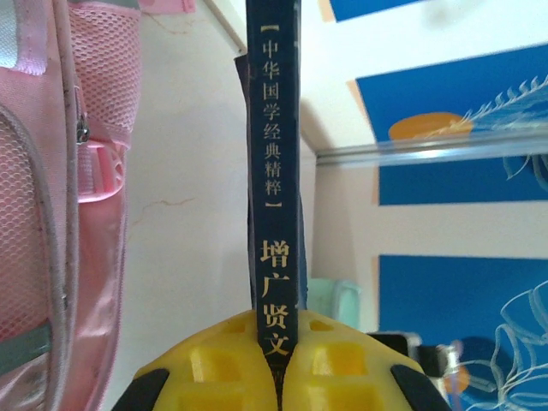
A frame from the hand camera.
For the spot at (295, 71) versus the spot at (485, 217), the deeper object is the spot at (485, 217).
From where the picture was taken, the spot at (480, 143) is about 69 centimeters away.
Of the spot at (168, 359) and the spot at (154, 305), the one sitting further away is the spot at (154, 305).
The spot at (69, 111) lies at roughly 16 centimeters from the camera.
Looking through the camera, the spot at (348, 104) is about 62 centimeters away.
From the spot at (295, 71) to the spot at (168, 359) it is 6 centimeters.
As the crow flies, the spot at (154, 305) to the spot at (69, 111) is 19 centimeters.
